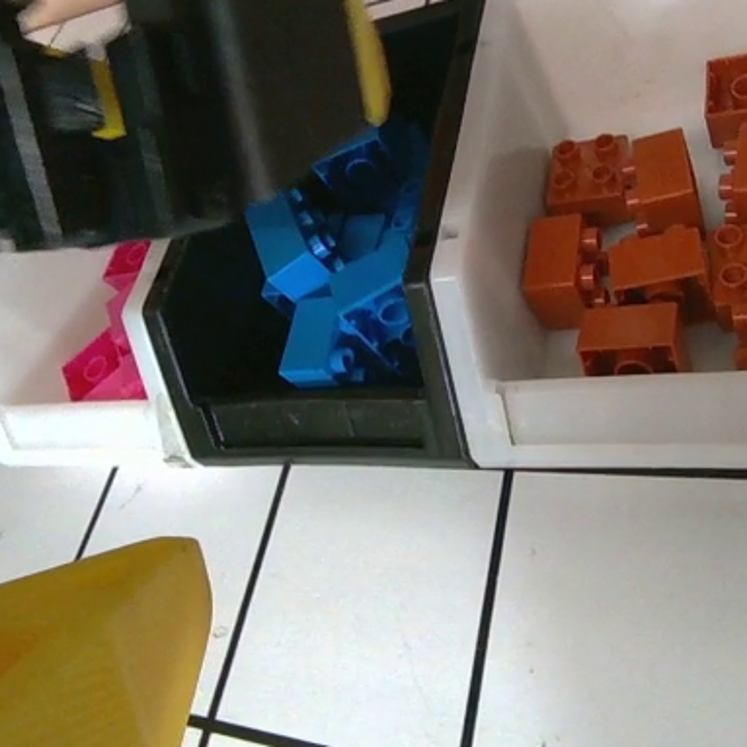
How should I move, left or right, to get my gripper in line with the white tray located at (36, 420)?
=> left
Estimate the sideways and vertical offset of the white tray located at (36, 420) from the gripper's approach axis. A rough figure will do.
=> left: 19 centimetres and down: 13 centimetres
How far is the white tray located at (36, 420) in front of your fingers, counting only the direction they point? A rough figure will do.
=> 20 centimetres
